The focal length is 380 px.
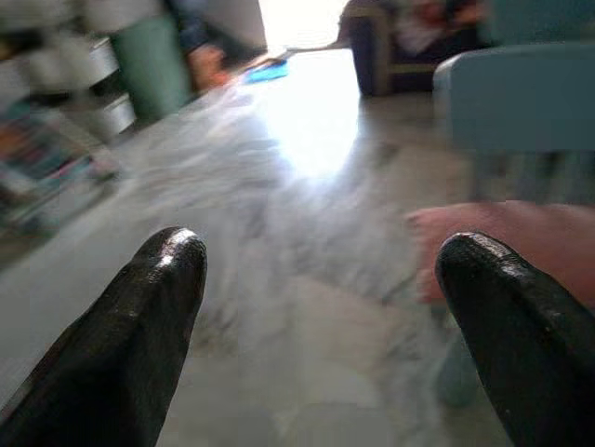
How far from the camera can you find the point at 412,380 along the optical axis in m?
0.881

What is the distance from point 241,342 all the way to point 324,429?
308mm

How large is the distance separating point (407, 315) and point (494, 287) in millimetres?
991

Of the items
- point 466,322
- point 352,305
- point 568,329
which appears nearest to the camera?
point 568,329

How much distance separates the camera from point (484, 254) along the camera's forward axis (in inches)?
3.37

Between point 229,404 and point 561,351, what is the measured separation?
939mm

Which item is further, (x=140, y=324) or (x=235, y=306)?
(x=235, y=306)

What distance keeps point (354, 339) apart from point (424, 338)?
17.3cm

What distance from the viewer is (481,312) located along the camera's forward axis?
0.274 ft

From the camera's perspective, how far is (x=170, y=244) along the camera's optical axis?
0.088m

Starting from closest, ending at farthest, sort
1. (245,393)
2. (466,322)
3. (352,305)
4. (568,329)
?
(568,329), (466,322), (245,393), (352,305)

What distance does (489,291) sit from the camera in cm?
8.0

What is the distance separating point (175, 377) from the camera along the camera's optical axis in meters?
0.084

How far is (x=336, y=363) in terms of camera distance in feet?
3.048

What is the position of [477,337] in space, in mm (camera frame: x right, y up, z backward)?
(40, -26, -86)

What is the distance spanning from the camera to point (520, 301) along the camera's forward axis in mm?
70

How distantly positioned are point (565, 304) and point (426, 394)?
35.71 inches

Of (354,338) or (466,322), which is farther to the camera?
(354,338)

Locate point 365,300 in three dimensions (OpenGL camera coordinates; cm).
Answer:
(18.2, -21.4, -106.7)

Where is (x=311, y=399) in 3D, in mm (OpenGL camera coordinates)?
(25, -403, -874)

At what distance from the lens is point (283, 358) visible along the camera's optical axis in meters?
0.956

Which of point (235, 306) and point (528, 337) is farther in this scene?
point (235, 306)

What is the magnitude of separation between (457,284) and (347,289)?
103.2 cm
